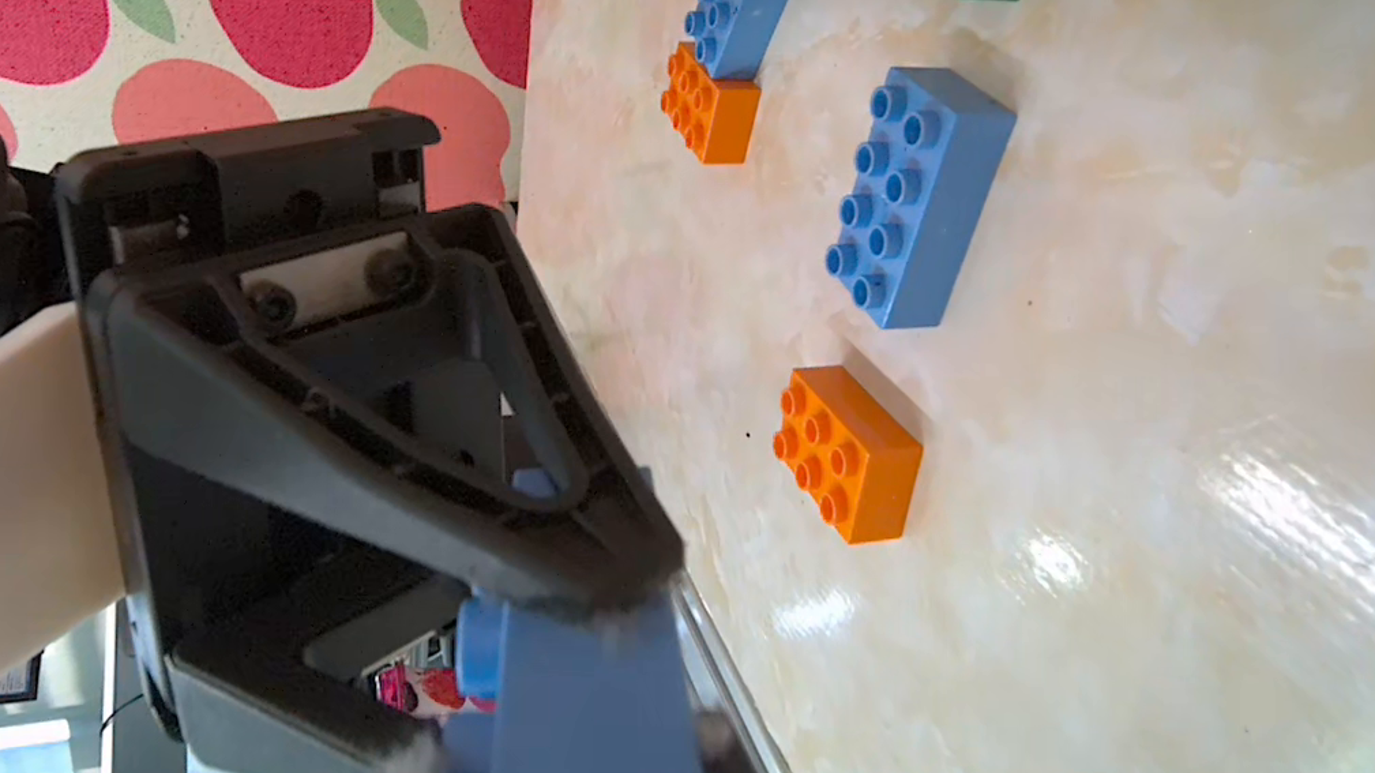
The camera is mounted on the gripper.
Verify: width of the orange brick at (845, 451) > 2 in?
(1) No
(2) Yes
1
